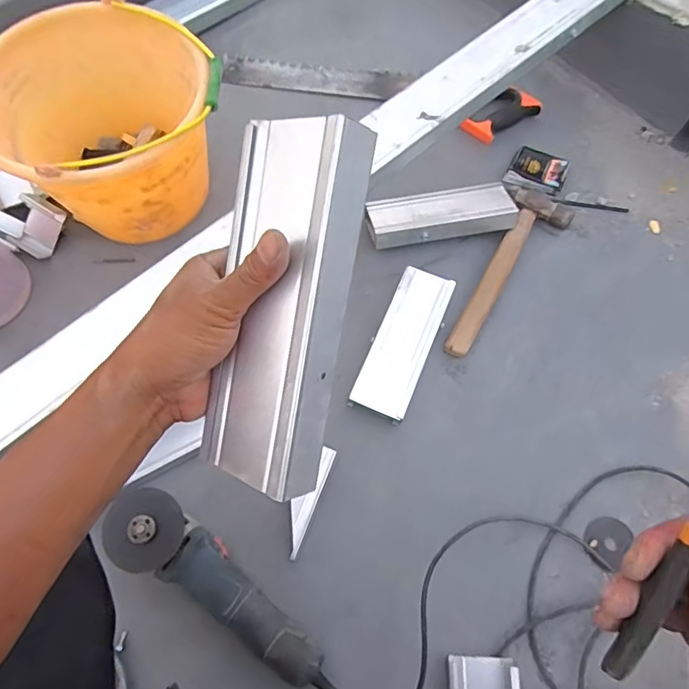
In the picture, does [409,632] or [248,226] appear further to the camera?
[409,632]

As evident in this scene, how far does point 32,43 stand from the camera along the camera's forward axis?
0.678 metres

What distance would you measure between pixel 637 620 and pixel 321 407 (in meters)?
0.197

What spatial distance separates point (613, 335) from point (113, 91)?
2.801 feet

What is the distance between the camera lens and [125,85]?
0.801 m

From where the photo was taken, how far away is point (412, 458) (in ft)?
2.199

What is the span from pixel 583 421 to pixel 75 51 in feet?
2.911

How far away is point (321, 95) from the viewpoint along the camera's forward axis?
3.025 ft

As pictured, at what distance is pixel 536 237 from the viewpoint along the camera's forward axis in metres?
0.801

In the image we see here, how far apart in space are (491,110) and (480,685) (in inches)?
34.04

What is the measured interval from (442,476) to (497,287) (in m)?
0.289

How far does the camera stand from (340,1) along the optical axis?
1023mm

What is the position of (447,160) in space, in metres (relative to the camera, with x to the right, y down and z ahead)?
(0.173, -0.307, 0.854)

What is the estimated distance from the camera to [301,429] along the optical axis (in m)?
0.295

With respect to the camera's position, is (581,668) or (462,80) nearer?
(581,668)

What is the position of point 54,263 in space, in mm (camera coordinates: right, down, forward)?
(-455, -128, 800)

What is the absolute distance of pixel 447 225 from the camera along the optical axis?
2.552 feet

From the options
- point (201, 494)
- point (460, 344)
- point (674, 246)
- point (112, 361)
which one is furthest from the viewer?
point (674, 246)

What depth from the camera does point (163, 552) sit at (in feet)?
1.877

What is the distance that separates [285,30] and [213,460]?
0.969m

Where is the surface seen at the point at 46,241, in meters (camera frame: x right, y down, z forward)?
(-0.494, -0.170, 0.845)

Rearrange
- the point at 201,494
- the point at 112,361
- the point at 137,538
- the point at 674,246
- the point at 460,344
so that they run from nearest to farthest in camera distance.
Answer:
the point at 112,361
the point at 137,538
the point at 201,494
the point at 460,344
the point at 674,246

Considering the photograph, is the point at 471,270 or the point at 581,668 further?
the point at 471,270
